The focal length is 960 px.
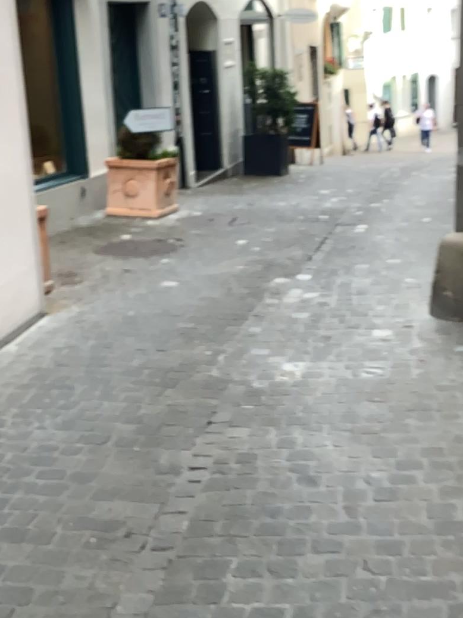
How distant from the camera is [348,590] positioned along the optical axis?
2.78 m

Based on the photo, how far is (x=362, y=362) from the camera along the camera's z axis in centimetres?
473

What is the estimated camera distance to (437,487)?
3317 millimetres

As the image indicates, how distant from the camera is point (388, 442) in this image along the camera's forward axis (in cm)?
370

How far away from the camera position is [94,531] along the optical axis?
126 inches

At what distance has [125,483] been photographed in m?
3.52

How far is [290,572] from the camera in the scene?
9.53 ft

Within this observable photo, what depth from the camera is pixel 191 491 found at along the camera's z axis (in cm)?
343

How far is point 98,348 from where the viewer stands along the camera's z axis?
5.10 meters
